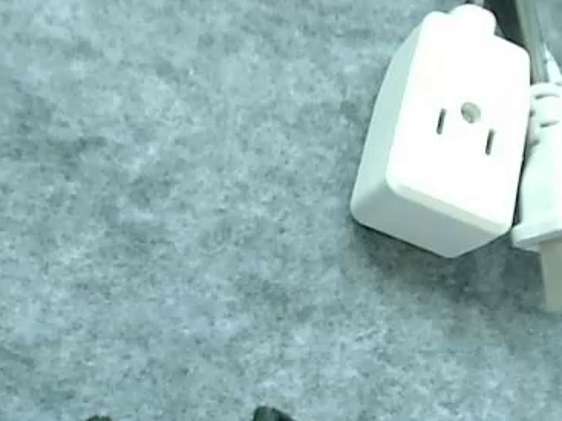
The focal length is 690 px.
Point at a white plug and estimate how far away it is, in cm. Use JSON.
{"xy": [435, 186], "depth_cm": 14.2}
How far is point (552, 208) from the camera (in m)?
0.145
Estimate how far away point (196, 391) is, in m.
0.145
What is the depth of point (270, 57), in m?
0.161
